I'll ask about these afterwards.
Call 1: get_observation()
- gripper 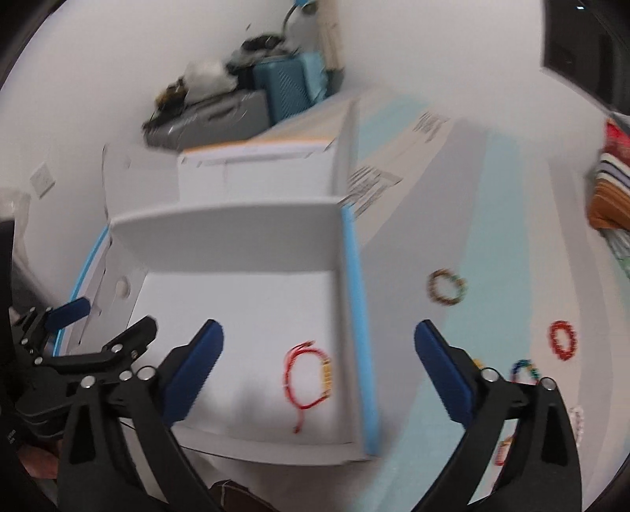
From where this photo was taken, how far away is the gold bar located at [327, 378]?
9.5 inches

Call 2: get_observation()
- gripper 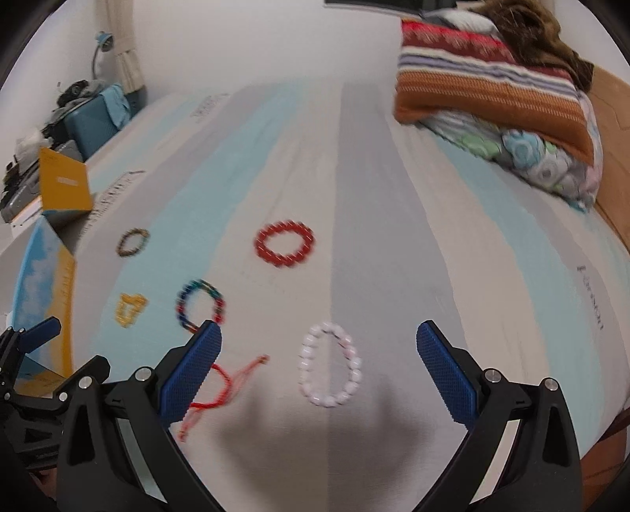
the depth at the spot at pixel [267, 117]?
25.3 inches

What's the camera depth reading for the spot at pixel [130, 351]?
7.6 inches

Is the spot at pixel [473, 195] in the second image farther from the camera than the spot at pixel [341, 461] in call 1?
yep

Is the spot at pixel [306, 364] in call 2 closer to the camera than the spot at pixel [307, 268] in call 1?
yep

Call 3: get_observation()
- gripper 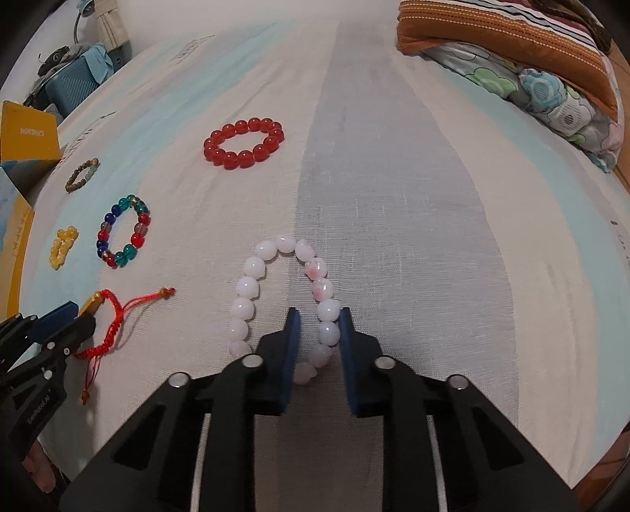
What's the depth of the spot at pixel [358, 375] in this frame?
2.9 inches

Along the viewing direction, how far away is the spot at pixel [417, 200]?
6.5 inches

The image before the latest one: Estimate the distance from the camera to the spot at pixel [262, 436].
6.4 inches

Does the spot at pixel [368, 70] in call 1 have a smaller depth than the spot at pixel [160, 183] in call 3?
nope

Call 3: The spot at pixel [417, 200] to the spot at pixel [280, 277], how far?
4.4 inches

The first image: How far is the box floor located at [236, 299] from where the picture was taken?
12.2 inches

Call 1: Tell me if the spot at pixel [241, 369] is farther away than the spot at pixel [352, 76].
nope

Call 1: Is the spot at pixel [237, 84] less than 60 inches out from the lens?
yep

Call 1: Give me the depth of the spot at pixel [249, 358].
10.1 inches

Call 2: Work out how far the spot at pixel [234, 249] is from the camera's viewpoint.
11.7 inches

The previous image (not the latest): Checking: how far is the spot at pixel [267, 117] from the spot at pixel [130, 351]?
27.4 inches

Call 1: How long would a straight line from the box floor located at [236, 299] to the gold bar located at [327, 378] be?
6.2 inches

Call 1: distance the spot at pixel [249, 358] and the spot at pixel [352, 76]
51.8 inches

